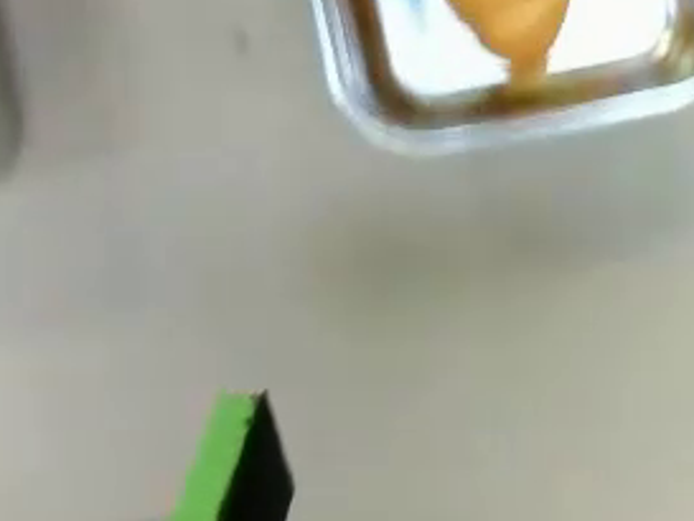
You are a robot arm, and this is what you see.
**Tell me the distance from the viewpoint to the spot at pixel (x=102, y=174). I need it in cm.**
35.2 cm.

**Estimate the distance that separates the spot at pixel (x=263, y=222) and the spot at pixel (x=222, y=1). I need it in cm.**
8.3 cm.

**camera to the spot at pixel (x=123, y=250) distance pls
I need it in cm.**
35.7 cm.

